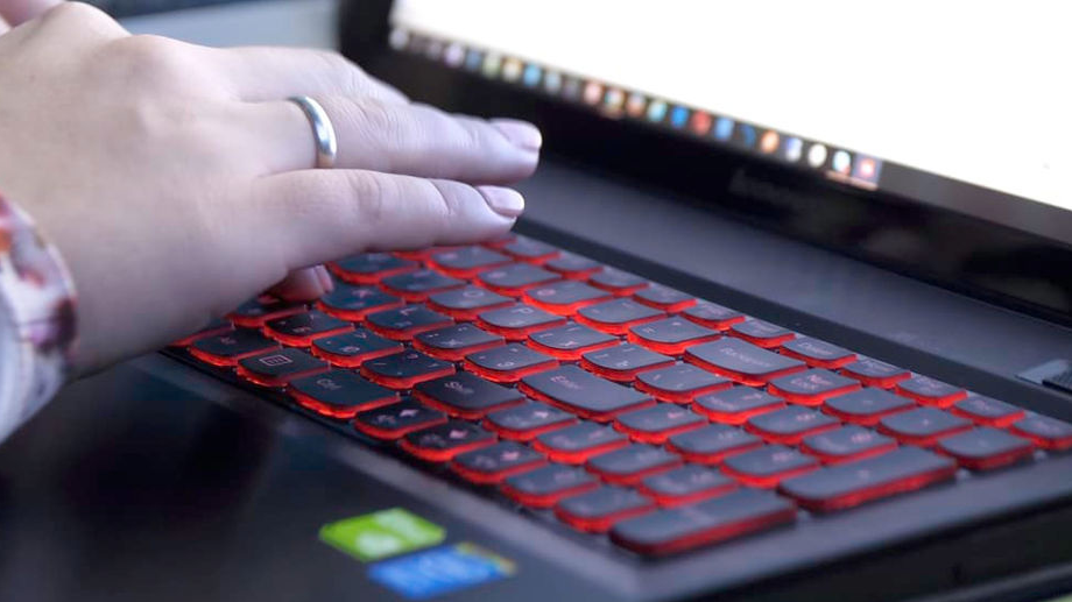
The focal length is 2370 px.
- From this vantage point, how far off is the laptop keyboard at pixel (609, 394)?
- The depth is 46 cm.
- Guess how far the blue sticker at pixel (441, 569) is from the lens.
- About 39 cm.
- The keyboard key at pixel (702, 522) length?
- around 3 cm
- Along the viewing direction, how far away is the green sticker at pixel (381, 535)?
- Its depth is about 41 cm.
